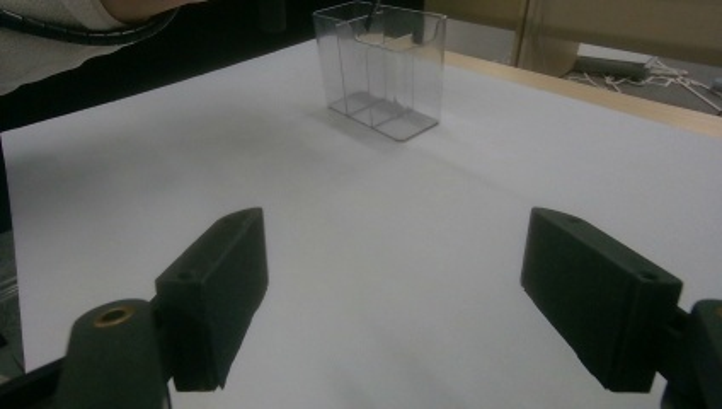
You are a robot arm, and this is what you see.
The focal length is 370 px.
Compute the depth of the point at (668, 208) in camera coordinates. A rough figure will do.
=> 10 in
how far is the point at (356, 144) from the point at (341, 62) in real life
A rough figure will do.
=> 3 in
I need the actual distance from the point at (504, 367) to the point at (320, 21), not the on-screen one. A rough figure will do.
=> 13 in
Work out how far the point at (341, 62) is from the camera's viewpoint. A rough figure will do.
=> 14 in
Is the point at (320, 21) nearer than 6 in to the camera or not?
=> no
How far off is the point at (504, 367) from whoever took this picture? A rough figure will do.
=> 7 in
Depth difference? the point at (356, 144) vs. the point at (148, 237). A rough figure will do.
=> 3 in
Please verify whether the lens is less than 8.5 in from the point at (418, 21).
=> no
